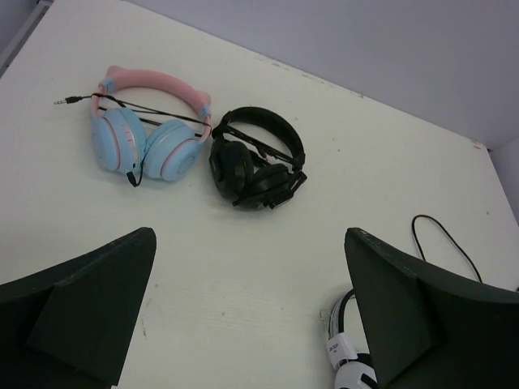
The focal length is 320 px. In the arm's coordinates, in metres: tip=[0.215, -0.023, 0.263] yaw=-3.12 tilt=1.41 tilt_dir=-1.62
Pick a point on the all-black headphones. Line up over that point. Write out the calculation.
All-black headphones: pixel (269, 186)
Spot straight below the gripper: (168, 319)
Gap right in the picture ~ 0.107 m
Gap up in the picture ~ 0.172 m
Picture right, in the arm's axes = (cos(yaw), sin(yaw)) = (cos(-3.12), sin(-3.12)) = (-1.000, -0.022)
Picture up, in the arm's axes = (-sin(yaw), cos(yaw)) = (0.022, -1.000)
Move = gap right * picture right + gap up * picture up = 0.107 * (-1.000, -0.022) + 0.172 * (0.022, -1.000) = (-0.103, -0.174) m
New position = tip + move = (0.215, -0.023) + (-0.103, -0.174) = (0.112, -0.197) m
Distance to move = sqrt((-0.103)**2 + (-0.174)**2) = 0.202 m
Lined up already (within 0.02 m)? 0.202 >= 0.02, so no
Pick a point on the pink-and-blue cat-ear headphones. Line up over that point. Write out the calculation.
Pink-and-blue cat-ear headphones: pixel (172, 147)
Spot straight below the gripper: (168, 319)
Gap right in the picture ~ -0.031 m
Gap up in the picture ~ 0.197 m
Picture right, in the arm's axes = (cos(yaw), sin(yaw)) = (cos(-3.12), sin(-3.12)) = (-1.000, -0.022)
Picture up, in the arm's axes = (-sin(yaw), cos(yaw)) = (0.022, -1.000)
Move = gap right * picture right + gap up * picture up = -0.031 * (-1.000, -0.022) + 0.197 * (0.022, -1.000) = (0.035, -0.196) m
New position = tip + move = (0.215, -0.023) + (0.035, -0.196) = (0.250, -0.219) m
Distance to move = sqrt(0.035**2 + (-0.196)**2) = 0.199 m
Lined up already (within 0.02 m)? 0.199 >= 0.02, so no
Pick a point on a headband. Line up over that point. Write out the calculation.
Headband: pixel (262, 117)
Spot straight below the gripper: (168, 319)
Gap right in the picture ~ 0.113 m
Gap up in the picture ~ 0.341 m
Picture right, in the arm's axes = (cos(yaw), sin(yaw)) = (cos(-3.12), sin(-3.12)) = (-1.000, -0.022)
Picture up, in the arm's axes = (-sin(yaw), cos(yaw)) = (0.022, -1.000)
Move = gap right * picture right + gap up * picture up = 0.113 * (-1.000, -0.022) + 0.341 * (0.022, -1.000) = (-0.105, -0.343) m
New position = tip + move = (0.215, -0.023) + (-0.105, -0.343) = (0.110, -0.366) m
Distance to move = sqrt((-0.105)**2 + (-0.343)**2) = 0.359 m
Lined up already (within 0.02 m)? 0.359 >= 0.02, so no
